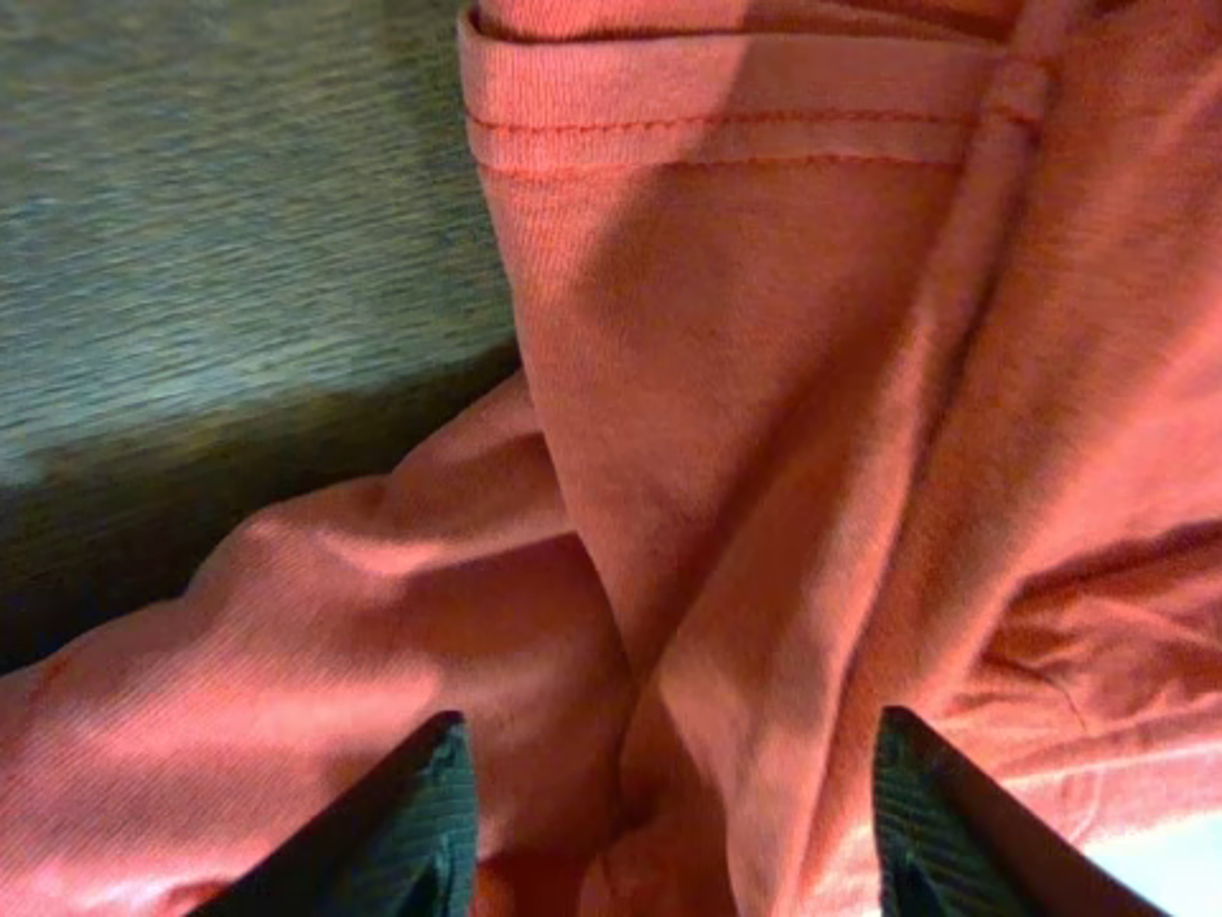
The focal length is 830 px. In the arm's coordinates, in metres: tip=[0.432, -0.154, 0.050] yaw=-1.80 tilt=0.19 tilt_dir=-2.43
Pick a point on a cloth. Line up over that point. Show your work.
Cloth: pixel (978, 434)
Going straight down, the gripper lands at: (635, 541)
Offset right in the picture ~ 0.053 m
Offset up in the picture ~ 0.015 m
Picture right, in the arm's axes = (cos(yaw), sin(yaw)) = (cos(-1.80), sin(-1.80)) = (-0.227, -0.974)
Picture up, in the arm's axes = (-sin(yaw), cos(yaw)) = (0.974, -0.227)
Move = offset right * picture right + offset up * picture up = 0.053 * (-0.227, -0.974) + 0.015 * (0.974, -0.227) = (0.003, -0.055) m
Target = tip + move = (0.432, -0.154) + (0.003, -0.055) = (0.435, -0.209) m
Length of the move = sqrt(0.003**2 + (-0.055)**2) = 0.055 m
Already lined up (within 0.02 m)? 0.055 >= 0.02, so no
